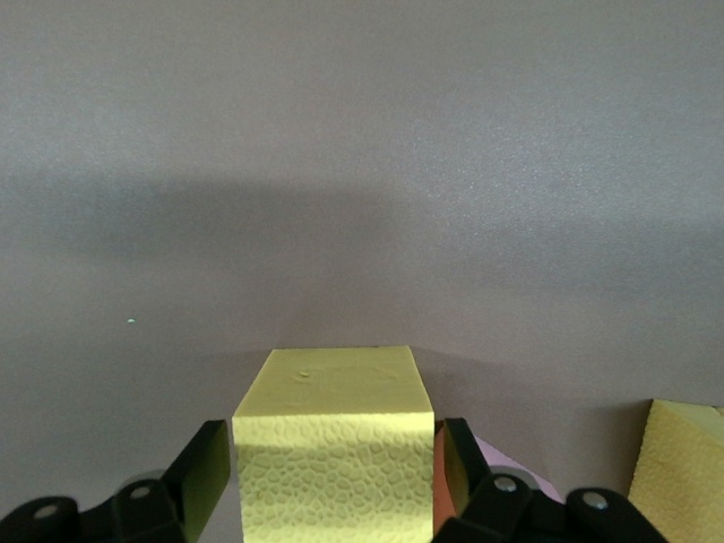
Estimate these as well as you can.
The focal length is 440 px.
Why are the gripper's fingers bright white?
They aren't white; they're black.

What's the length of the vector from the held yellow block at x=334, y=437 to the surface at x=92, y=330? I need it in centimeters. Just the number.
12.4

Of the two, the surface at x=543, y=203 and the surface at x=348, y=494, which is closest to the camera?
surface at x=348, y=494

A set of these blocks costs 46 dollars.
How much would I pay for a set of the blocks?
A set of the blocks costs 46 dollars.

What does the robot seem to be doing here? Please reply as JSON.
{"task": "gripping or picking up a yellow block"}

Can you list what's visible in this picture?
Colored foam-like blocks, black gripper fingers, grey surface

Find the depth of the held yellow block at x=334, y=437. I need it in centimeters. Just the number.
12.9

